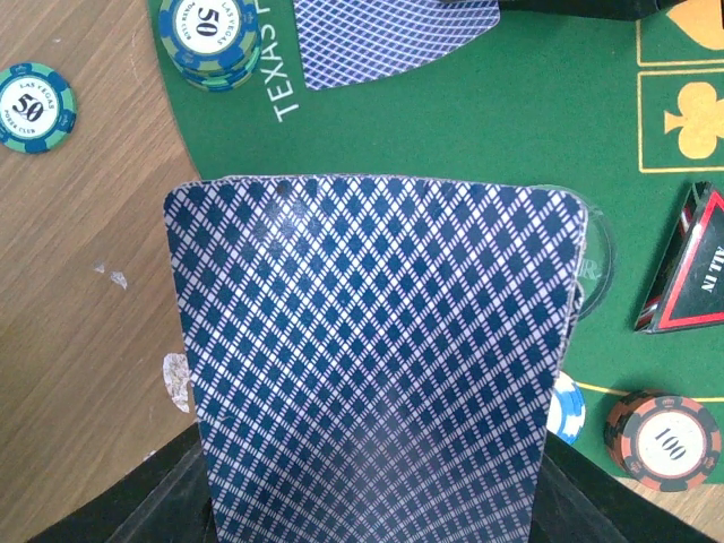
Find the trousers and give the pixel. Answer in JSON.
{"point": null}
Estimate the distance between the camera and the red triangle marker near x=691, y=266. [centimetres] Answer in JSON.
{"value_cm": 17.9}
